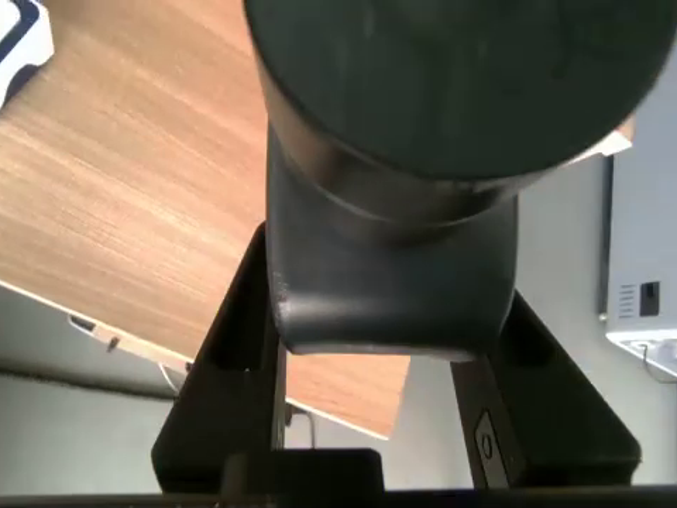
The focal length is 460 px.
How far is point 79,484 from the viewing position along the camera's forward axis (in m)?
1.005

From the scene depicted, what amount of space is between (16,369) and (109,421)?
0.233 m

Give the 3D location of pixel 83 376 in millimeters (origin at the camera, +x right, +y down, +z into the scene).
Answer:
(-586, 281, 1039)

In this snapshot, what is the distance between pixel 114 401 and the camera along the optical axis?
1.067 m

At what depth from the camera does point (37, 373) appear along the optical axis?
99.1cm

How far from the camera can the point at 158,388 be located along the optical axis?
1124 mm

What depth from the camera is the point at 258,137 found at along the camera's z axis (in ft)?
1.773

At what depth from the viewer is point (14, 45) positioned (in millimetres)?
418

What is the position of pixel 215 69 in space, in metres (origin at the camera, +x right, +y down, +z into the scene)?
(-0.141, -0.211, 0.523)

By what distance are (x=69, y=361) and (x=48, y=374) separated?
0.158 feet

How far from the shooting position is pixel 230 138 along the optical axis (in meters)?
0.523

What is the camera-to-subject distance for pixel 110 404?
3.486ft

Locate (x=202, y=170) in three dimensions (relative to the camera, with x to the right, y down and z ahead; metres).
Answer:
(-0.149, -0.092, 0.502)

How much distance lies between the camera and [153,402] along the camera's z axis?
1114 millimetres
